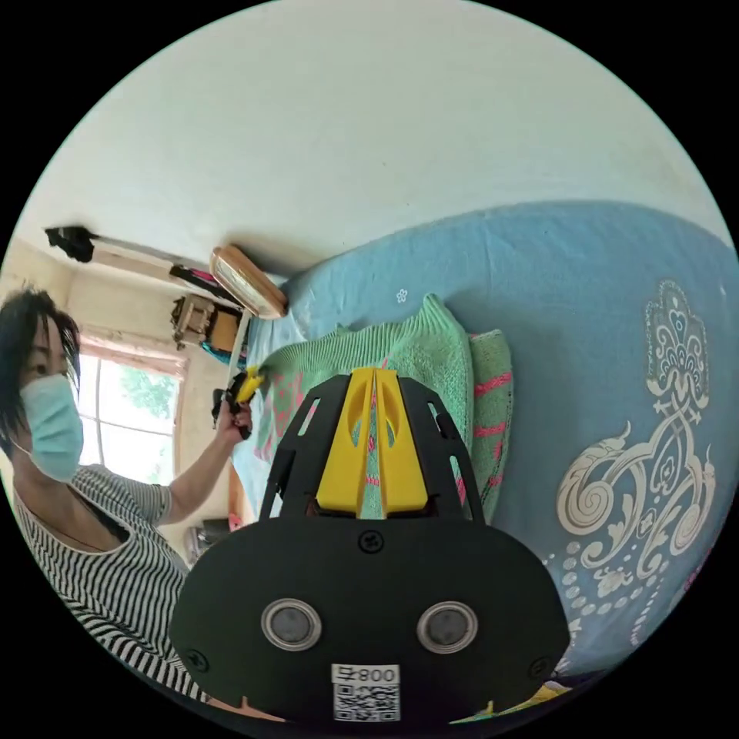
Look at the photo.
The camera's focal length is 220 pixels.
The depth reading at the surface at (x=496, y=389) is 17 centimeters.
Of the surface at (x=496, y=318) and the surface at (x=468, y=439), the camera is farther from the surface at (x=496, y=318).
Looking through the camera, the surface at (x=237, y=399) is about 47 centimeters away.
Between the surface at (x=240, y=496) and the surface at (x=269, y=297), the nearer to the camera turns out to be the surface at (x=269, y=297).
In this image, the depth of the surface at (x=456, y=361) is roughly 20 centimeters.
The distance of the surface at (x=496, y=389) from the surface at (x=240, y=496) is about 363 centimeters.
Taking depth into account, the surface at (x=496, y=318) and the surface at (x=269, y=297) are 65 centimeters apart.
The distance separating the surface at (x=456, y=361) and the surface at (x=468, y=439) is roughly 7 centimeters.
